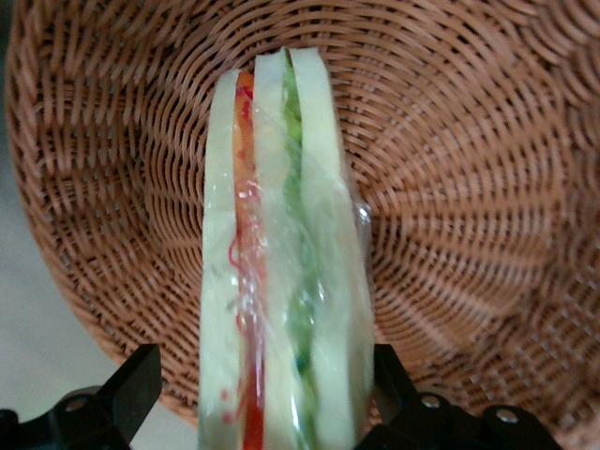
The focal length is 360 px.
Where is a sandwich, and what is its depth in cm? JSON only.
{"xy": [286, 314], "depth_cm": 11.1}
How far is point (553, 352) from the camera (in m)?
0.166
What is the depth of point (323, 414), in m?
0.106
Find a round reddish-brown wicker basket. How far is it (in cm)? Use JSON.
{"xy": [467, 98], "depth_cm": 15.0}
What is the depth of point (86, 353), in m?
0.299
